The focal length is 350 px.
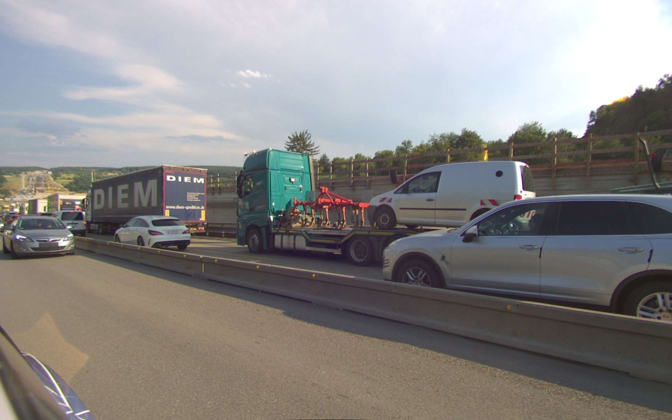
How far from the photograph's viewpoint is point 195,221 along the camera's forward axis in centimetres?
1993

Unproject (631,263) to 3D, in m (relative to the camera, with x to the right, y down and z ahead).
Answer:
(3.28, 0.58, 3.81)

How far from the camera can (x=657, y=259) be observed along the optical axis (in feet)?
12.0

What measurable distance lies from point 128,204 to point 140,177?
2429 mm

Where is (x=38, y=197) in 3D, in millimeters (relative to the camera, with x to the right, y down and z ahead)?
(-44500, -1685, 53213)

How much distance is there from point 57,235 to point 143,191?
7.50 meters

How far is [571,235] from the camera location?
13.8 ft

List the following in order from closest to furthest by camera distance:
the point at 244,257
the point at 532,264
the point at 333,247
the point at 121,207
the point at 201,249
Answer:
the point at 532,264 → the point at 333,247 → the point at 244,257 → the point at 201,249 → the point at 121,207

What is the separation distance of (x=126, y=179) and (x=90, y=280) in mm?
16913

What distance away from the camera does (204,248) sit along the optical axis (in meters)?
15.7

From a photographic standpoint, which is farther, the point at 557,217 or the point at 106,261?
the point at 106,261

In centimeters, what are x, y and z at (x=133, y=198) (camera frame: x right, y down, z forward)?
(-1226, -59, 2166)

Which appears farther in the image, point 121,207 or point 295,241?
point 121,207

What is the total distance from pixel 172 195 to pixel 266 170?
29.8 feet

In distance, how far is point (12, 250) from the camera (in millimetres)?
12533

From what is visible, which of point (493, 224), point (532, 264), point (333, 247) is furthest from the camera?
point (333, 247)

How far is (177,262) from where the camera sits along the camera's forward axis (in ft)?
29.4

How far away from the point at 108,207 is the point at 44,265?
1629 cm

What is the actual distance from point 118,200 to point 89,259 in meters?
12.9

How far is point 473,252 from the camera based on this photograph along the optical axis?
16.2ft

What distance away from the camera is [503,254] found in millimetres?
4659

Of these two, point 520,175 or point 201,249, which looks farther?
point 201,249

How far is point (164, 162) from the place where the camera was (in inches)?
743
